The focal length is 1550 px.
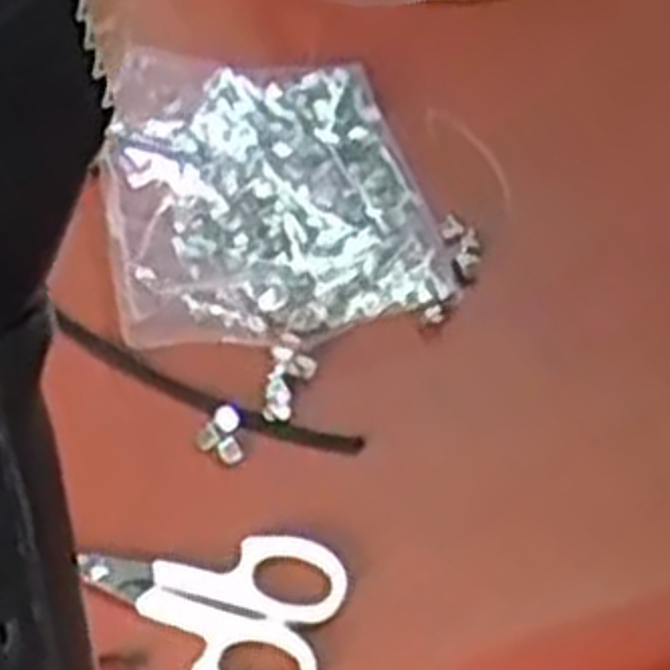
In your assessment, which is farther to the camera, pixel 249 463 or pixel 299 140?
pixel 299 140

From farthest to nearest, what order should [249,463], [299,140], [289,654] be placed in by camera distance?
[299,140], [249,463], [289,654]

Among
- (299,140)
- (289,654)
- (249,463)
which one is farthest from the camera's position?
(299,140)

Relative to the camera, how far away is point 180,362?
1.852 ft

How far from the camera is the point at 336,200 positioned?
1.996 feet

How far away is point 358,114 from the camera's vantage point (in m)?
0.642

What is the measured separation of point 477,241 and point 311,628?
18.0 cm

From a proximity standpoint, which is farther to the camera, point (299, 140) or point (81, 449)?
point (299, 140)

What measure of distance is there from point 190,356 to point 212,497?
6.0cm

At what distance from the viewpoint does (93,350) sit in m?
0.565

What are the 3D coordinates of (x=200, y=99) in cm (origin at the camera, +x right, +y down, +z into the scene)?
(-5.4, -9.4, 61.4)

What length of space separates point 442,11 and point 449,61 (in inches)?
1.36

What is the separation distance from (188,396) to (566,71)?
240mm

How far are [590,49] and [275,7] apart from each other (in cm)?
14.1

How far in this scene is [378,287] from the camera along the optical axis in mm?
583

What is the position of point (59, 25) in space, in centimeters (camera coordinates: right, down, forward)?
(-4.6, -5.2, 25.7)

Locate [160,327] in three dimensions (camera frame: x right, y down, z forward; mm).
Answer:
(-64, -3, 564)

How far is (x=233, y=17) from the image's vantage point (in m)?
0.690

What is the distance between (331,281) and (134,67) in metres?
0.118

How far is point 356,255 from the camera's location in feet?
1.941

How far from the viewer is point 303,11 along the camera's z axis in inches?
27.27

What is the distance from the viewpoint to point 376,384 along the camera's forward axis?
0.567m

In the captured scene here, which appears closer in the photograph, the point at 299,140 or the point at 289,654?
the point at 289,654
